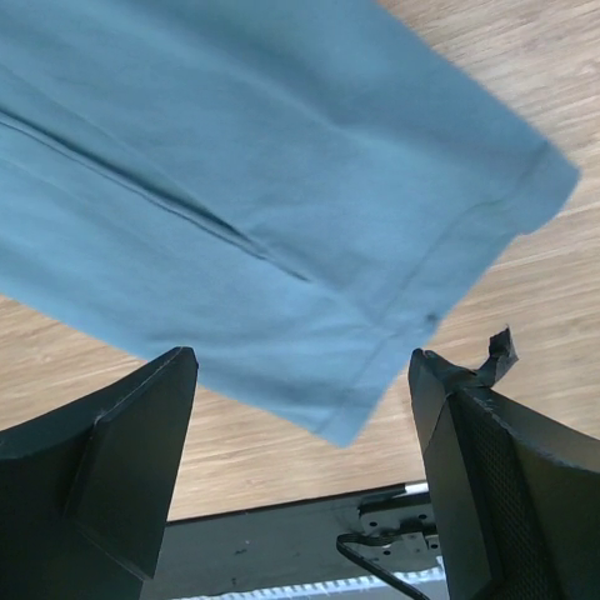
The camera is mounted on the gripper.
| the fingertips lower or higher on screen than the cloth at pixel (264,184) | lower |
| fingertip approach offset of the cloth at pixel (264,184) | 13 cm |
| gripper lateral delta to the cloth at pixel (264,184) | 2 cm to the left |
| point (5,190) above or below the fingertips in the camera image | above |
